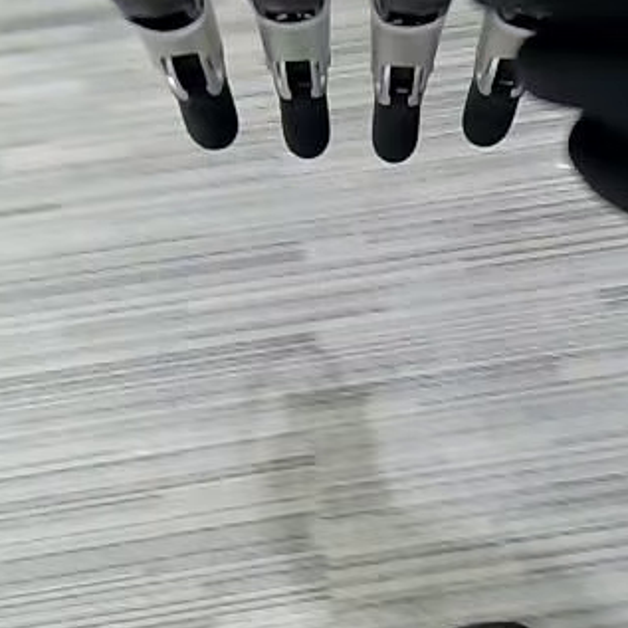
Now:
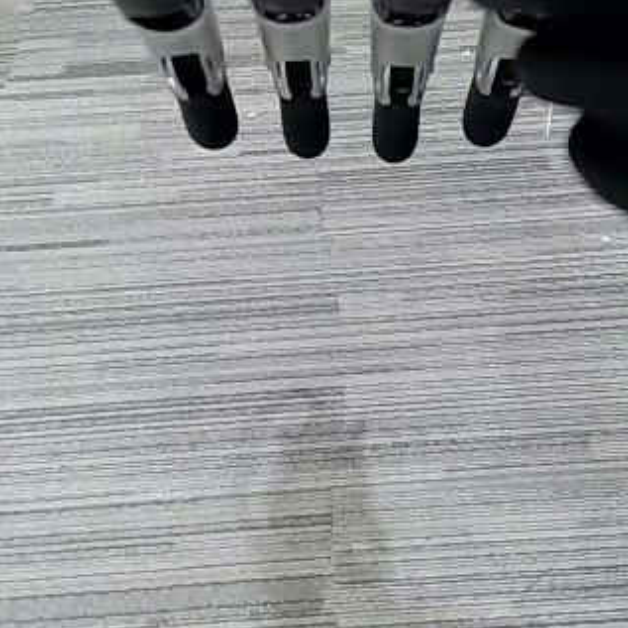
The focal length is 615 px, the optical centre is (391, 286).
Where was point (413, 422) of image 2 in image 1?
[385, 362]
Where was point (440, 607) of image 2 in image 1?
[424, 532]
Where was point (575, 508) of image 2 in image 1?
[547, 429]
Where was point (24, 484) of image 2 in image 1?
[7, 452]
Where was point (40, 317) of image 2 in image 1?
[2, 288]
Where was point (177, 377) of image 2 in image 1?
[149, 336]
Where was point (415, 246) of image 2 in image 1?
[377, 187]
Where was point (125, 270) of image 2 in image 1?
[84, 233]
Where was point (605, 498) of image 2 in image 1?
[574, 417]
